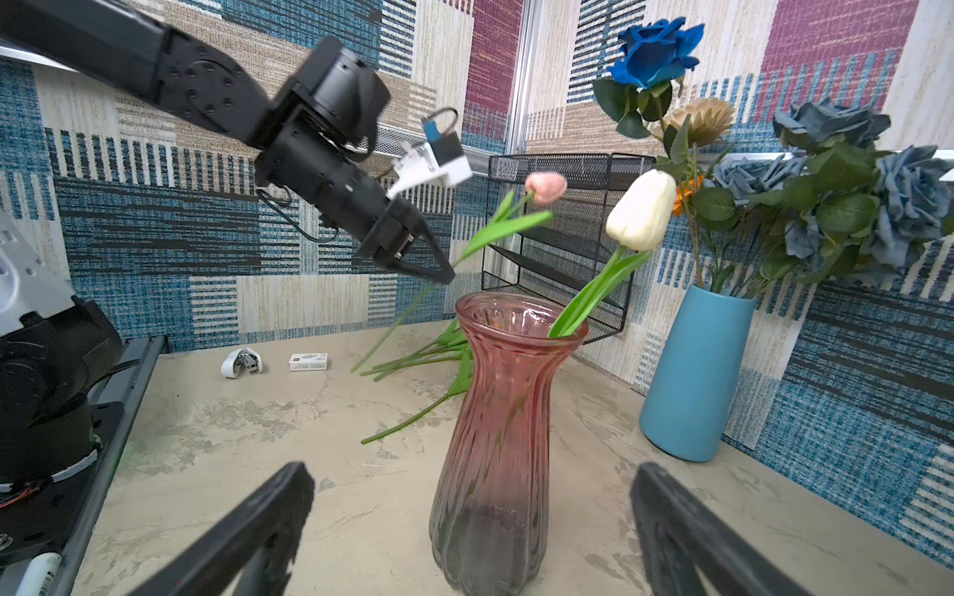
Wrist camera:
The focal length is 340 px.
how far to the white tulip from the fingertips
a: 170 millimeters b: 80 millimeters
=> a
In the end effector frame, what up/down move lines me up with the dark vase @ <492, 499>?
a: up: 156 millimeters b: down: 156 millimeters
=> b
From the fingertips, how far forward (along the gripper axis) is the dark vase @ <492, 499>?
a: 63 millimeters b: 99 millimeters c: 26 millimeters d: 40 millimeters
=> b
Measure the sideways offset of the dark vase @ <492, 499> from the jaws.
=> right: 18 millimeters
